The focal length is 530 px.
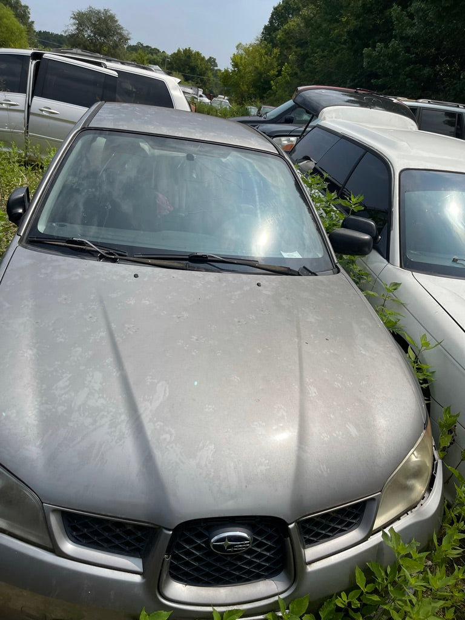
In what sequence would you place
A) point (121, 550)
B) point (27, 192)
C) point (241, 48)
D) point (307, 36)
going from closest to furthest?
point (121, 550)
point (27, 192)
point (307, 36)
point (241, 48)

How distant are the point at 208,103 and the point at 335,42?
7.84 m

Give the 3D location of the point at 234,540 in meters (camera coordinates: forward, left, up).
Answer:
(1.51, -0.01, -0.65)

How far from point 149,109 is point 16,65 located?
5000mm

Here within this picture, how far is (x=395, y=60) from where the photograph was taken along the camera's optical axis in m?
19.9

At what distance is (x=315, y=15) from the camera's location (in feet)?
113

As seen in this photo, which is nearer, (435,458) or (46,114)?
(435,458)

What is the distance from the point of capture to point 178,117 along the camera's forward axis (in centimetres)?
343

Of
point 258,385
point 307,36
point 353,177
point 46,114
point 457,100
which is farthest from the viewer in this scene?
point 307,36

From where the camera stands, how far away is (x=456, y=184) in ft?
12.7

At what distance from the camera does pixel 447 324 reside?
279 cm

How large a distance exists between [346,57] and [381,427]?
27.6 metres

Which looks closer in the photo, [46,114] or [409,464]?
[409,464]

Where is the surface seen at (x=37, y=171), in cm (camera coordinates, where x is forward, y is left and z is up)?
(689, 252, 179)

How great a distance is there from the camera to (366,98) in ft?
21.2

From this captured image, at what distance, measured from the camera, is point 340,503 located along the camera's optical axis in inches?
65.3

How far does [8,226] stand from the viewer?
4.57 m

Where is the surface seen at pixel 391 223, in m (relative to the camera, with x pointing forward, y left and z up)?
(3.60, -1.07, 0.59)

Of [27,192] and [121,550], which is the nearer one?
[121,550]

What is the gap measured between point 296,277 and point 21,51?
6.60 m

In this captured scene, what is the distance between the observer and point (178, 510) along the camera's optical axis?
147 cm

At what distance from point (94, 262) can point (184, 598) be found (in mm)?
1414

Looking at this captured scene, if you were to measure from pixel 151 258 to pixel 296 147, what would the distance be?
426 cm
